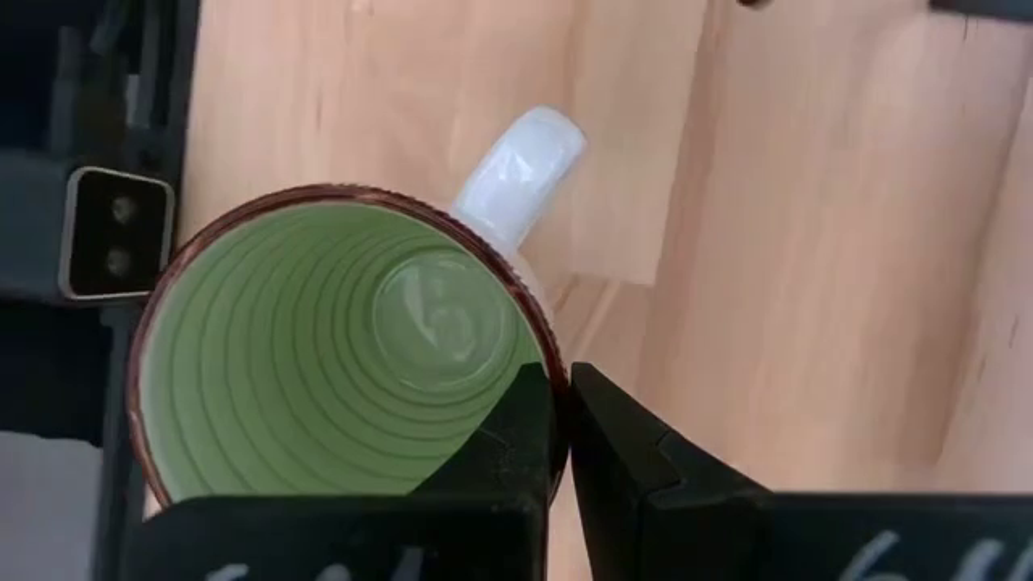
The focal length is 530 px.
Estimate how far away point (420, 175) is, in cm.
21.6
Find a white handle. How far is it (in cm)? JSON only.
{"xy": [504, 199], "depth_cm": 12.2}
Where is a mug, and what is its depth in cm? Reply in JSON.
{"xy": [342, 330], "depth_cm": 14.5}
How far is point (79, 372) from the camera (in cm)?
21.4
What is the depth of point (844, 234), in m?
0.222
